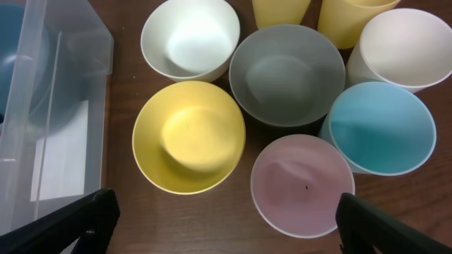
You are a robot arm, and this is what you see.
<question>Viewing the camera frame through a mirror by mistake, on which side of the gripper would the light blue cup at (381, 127) seem to be, right or left?</question>
<answer>left</answer>
<question>In a top-to-bottom list of what's in the photo, would the pink cup at (302, 185) be placed after the white cup at (399, 42)?</question>
<answer>yes</answer>
<question>Which side of the pink cup at (302, 185) do I nudge, right or left, so it ends up farther from the middle of the image?</question>
<answer>left</answer>
<question>When adding a border on one side to centre the pink cup at (302, 185), which side is left without a border, right or left?</question>
<answer>left</answer>
<question>A graduated filter darkens the photo progressively toward its top edge. Which of the pink cup at (302, 185) or the light blue cup at (381, 127) gets darkened more?</question>
<answer>the light blue cup</answer>
<question>Gripper's leading side when heading for the light blue cup at (381, 127), camera view: right or left?</question>
<answer>right</answer>
